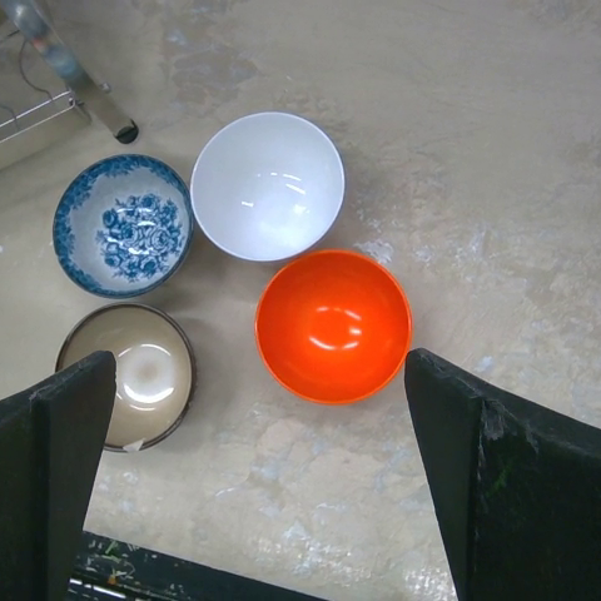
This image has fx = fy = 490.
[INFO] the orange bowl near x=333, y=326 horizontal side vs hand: right
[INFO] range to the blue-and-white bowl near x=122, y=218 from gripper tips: 0.33 metres
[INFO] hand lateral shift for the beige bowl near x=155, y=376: 0.09 metres to the left
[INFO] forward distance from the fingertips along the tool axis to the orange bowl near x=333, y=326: 0.15 metres
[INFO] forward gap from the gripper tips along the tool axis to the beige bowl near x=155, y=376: 0.14 metres
